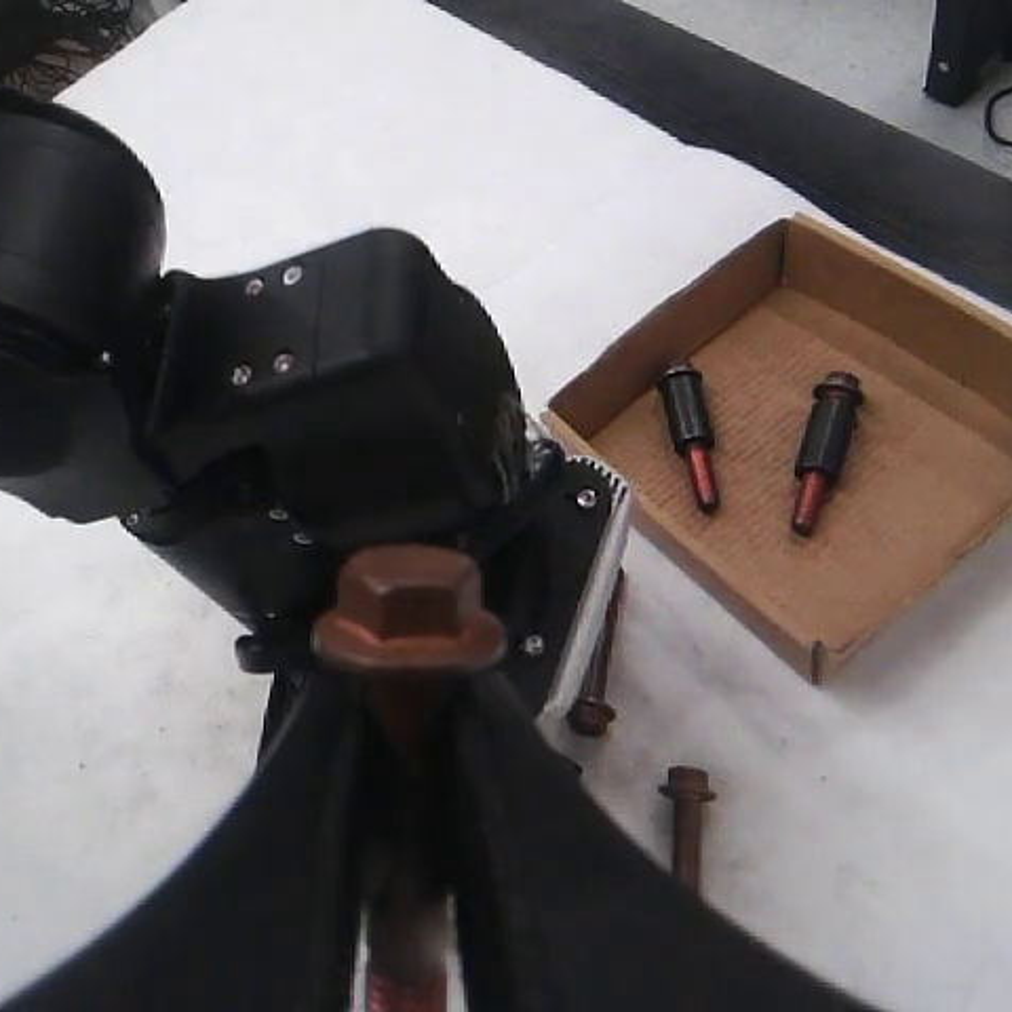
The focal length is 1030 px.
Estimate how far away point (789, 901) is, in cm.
36.3
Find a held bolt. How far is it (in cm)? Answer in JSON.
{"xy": [407, 616], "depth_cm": 10.7}
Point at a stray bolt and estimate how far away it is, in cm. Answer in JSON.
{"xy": [686, 825], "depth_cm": 37.6}
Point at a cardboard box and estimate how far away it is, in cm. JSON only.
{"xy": [682, 545], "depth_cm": 40.8}
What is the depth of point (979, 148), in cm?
146.1
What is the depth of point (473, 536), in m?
0.262
